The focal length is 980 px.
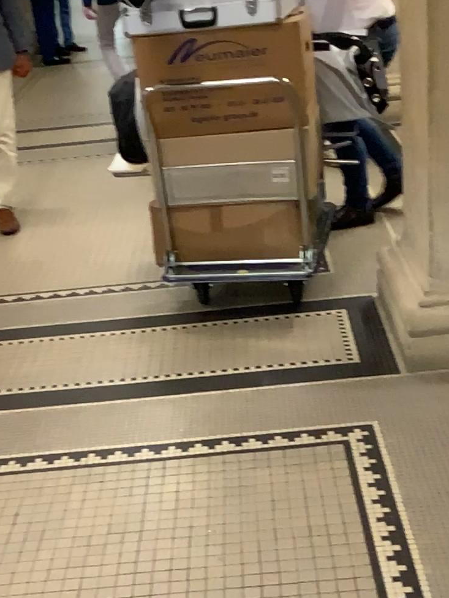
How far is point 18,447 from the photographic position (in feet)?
10.00

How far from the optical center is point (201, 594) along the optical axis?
2298mm

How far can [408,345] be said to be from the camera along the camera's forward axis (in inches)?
132

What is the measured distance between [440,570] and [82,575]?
88 centimetres

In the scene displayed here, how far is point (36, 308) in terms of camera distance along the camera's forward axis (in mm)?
4133

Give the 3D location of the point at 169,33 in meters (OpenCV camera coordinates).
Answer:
(-0.19, -0.93, 3.50)

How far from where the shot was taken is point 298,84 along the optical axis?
3.51m

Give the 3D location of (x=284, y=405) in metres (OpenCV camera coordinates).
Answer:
(0.19, 0.34, 3.14)

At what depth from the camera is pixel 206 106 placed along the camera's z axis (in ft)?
11.7

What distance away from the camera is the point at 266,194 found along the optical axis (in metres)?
3.62

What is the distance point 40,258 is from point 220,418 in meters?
1.95

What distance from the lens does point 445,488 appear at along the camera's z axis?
2595 mm

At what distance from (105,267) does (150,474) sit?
1.85m

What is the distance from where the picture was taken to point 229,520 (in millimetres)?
2570

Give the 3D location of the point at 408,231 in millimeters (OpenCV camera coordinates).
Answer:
(606, -222, 3240)
